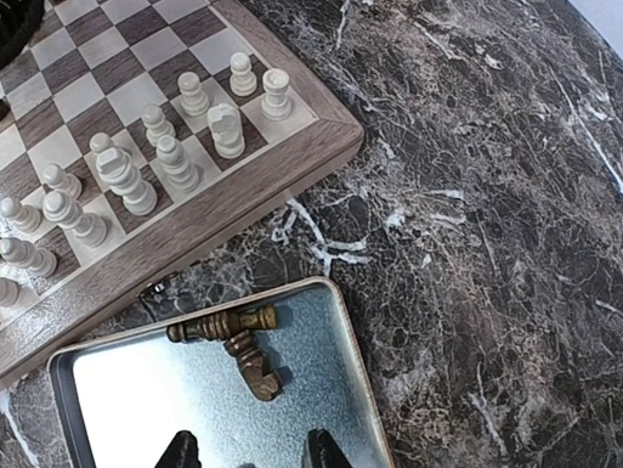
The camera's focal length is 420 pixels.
How far is the metal tray located at 132,388 from where the fingertips are?
A) 30.1 centimetres
B) 14.2 centimetres
B

The chessboard located at 146,17 on the left side of the tool?
A) Yes
B) No
A

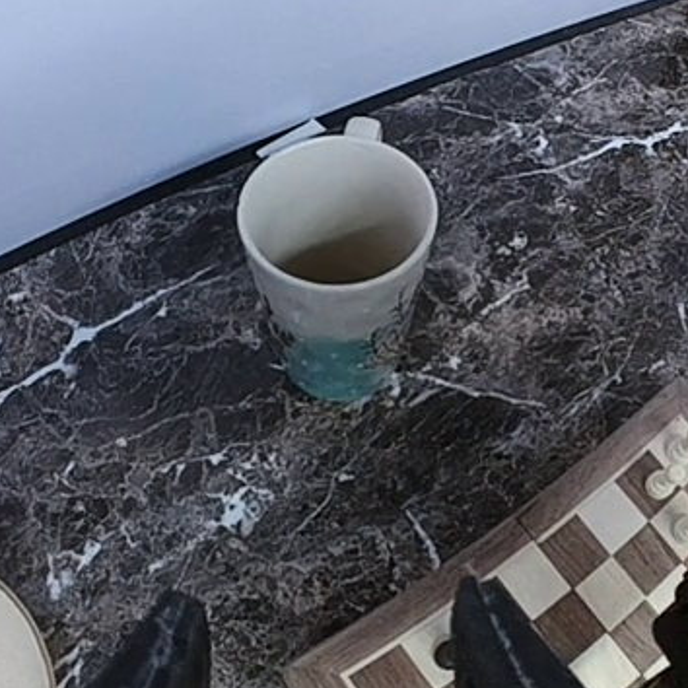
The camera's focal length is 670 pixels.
How far is the board located at 589,556 from where the fingertips are?
A) 44.9 centimetres
B) 27.3 centimetres
B

